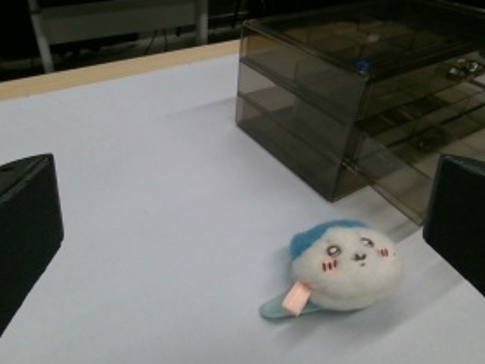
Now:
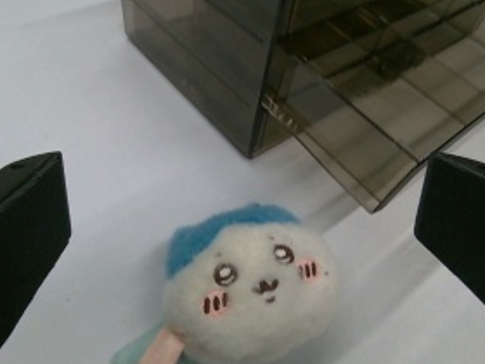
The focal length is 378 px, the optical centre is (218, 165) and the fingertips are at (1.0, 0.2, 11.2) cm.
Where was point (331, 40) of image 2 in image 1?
[383, 126]
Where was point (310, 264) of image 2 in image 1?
[384, 249]
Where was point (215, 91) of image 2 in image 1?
[306, 158]
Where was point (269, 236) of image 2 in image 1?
[357, 233]
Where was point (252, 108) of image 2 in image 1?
[336, 166]
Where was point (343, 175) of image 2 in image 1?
[407, 210]
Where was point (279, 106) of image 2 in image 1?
[354, 165]
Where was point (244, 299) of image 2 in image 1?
[347, 263]
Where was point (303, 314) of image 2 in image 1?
[382, 274]
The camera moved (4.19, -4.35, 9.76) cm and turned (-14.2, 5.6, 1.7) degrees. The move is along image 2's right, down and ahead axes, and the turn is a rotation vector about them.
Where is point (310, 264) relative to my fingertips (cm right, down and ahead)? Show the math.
Same point in image 1: (384, 249)
Lens distortion: small
Corrected for the turn = (384, 249) rotated by (14.2, -5.6, -1.7) degrees = (339, 149)
Shift in y = 149 - 264 = -115 px
Pixels from centre = 149 - 165 = -16 px
Depth = (focal length * move down - pixels from centre * move ahead) / shift = (378 * (-4.35) - (-16) * 9.76) / (-115) = (-1644.3 - (-156.16)) / (-115) = -1488.14 / (-115) = 12.9 cm
Right of the camera = (x - centre x) * depth / focal length = (310 - 218) * 12.9 / 378 = 3.1 cm
Down from the camera = (y - centre y) * depth / focal length = (264 - 165) * 12.9 / 378 = 3.4 cm
From the fingertips = (right, down, depth) - fingertips = (3.1, 3.4, 12.9) - (1.0, 0.2, 11.2) = (2.1, 3.2, 1.7) cm
Between the fingers? no
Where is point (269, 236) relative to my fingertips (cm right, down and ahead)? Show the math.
Same point in image 1: (357, 233)
Lens distortion: small
Corrected for the turn = (357, 233) rotated by (14.2, -5.6, -1.7) degrees = (315, 134)
Shift in y = 134 - 236 = -102 px
Pixels from centre = 134 - 165 = -31 px
Depth = (focal length * move down - pixels from centre * move ahead) / shift = (378 * (-4.35) - (-31) * 9.76) / (-102) = (-1644.3 - (-302.56)) / (-102) = -1341.74 / (-102) = 13.2 cm
Right of the camera = (x - centre x) * depth / focal length = (269 - 218) * 13.2 / 378 = 1.8 cm
Down from the camera = (y - centre y) * depth / focal length = (236 - 165) * 13.2 / 378 = 2.5 cm
From the fingertips = (right, down, depth) - fingertips = (1.8, 2.5, 13.2) - (1.0, 0.2, 11.2) = (0.8, 2.3, 2.0) cm
Between the fingers? no
